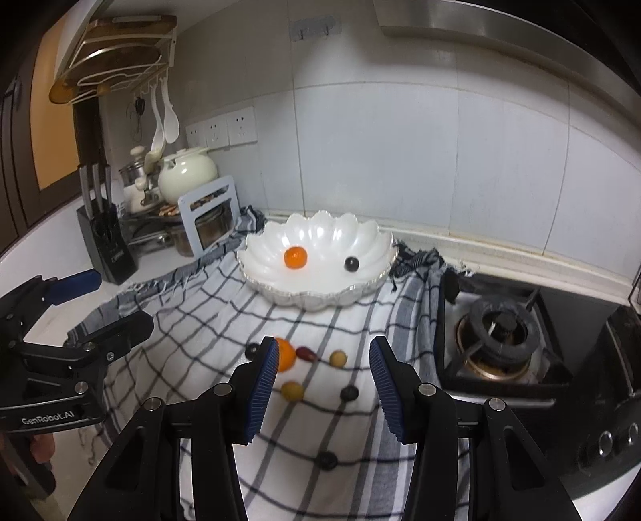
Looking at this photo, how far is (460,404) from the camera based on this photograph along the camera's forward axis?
6.8cm

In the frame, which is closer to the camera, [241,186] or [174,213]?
[174,213]

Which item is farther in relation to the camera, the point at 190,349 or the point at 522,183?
the point at 522,183

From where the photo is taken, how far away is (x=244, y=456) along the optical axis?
20.4 cm

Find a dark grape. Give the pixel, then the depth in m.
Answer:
[351,263], 0.448 m

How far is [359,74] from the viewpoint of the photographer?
1.166 ft

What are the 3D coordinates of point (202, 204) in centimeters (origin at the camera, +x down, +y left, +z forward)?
(-16.3, 28.1, 50.1)

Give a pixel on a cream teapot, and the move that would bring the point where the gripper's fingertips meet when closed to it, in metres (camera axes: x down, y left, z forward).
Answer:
(187, 174), offset (-0.270, 0.317, 0.341)

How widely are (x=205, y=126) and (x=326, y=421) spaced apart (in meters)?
0.708

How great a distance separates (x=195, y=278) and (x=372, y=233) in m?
0.384

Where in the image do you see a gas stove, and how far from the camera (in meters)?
(497, 336), 0.264 meters

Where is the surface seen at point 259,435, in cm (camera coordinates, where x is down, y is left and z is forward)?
(17.8, 7.3, 22.7)

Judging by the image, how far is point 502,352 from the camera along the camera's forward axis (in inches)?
9.17

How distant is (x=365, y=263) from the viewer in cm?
47.1

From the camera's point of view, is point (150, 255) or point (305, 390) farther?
point (150, 255)

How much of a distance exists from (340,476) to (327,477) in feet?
0.043

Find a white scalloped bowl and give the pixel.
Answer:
(256, 276)

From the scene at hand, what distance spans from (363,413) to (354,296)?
0.529 ft

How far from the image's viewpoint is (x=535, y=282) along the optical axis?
1.323ft

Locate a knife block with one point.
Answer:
(106, 244)

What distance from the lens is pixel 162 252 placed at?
0.613 metres

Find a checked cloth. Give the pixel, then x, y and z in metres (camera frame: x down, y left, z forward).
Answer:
(208, 313), at (0.066, 0.202, 0.395)

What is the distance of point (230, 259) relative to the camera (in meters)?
0.515
